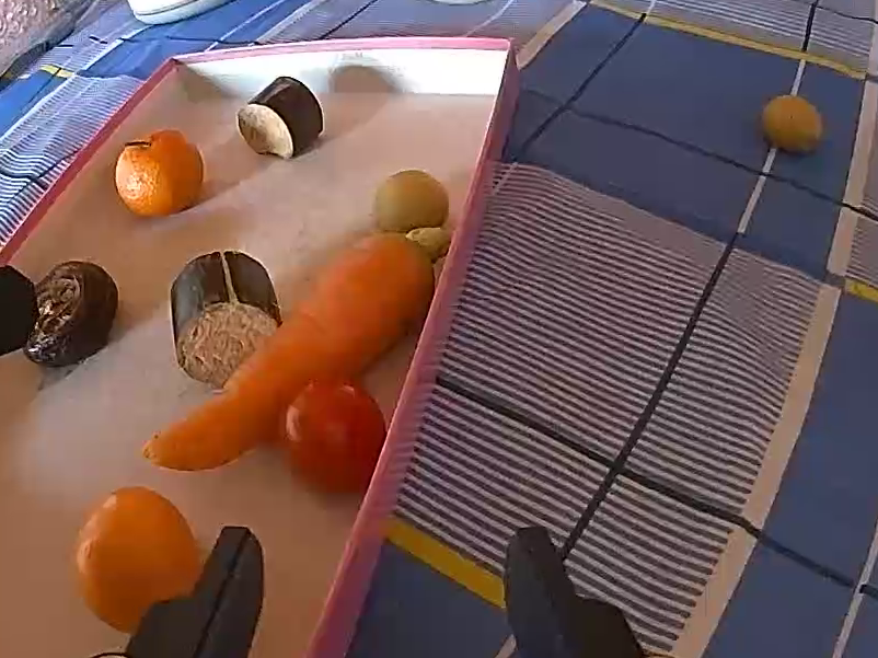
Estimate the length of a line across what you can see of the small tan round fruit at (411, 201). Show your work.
Actual size ≈ 2.5 cm
Edges: (374, 201), (448, 201)
Size in pixels = 448 − 374 = 74 px
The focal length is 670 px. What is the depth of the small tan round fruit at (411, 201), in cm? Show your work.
Distance = focal length × actual size ÷ size in pixels = 670 × 2.5 ÷ 74 = 22.6 cm
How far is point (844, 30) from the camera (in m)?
0.268
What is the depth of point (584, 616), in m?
0.087
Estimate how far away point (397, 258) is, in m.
0.201
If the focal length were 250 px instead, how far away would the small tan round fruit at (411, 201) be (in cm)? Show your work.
Distance = focal length × actual size ÷ size in pixels = 250 × 2.5 ÷ 74 = 8.4 cm
